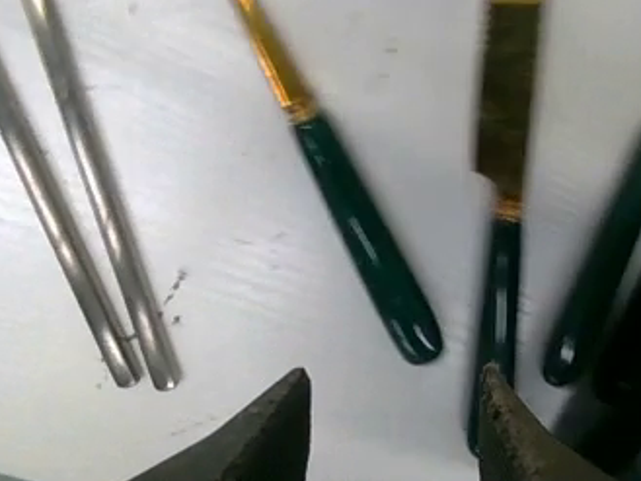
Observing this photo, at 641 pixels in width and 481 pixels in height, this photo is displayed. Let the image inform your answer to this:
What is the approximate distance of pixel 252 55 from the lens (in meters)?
0.201

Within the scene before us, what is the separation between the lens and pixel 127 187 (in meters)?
0.216

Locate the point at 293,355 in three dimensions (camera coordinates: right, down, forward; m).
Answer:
(-0.008, 0.035, 0.233)

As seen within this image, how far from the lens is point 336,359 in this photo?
0.233 metres

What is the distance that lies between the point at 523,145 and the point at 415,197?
0.107 ft

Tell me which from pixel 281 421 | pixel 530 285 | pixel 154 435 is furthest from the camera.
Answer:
pixel 154 435

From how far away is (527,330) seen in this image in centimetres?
22.7

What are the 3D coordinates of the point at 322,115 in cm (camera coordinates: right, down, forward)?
(0.1, -3.3, 20.6)

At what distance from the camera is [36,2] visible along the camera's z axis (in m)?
0.198

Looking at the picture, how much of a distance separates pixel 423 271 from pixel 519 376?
48 mm

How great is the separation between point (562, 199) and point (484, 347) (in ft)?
0.165

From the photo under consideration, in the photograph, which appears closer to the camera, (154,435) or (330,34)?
(330,34)

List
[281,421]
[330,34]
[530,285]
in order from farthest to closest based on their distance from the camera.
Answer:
[530,285] → [330,34] → [281,421]

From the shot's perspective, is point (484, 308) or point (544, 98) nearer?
point (544, 98)

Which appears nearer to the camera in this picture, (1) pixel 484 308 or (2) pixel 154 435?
(1) pixel 484 308

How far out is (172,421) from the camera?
24.4cm

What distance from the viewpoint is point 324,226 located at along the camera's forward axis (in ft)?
0.714

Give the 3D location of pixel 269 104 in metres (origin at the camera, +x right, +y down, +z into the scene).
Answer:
(-0.013, -0.035, 0.206)

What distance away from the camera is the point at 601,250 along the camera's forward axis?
21.2cm

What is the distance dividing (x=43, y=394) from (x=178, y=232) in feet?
0.227

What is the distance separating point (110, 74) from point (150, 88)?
0.034 feet

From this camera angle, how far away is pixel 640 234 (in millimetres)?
209

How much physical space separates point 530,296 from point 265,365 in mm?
83
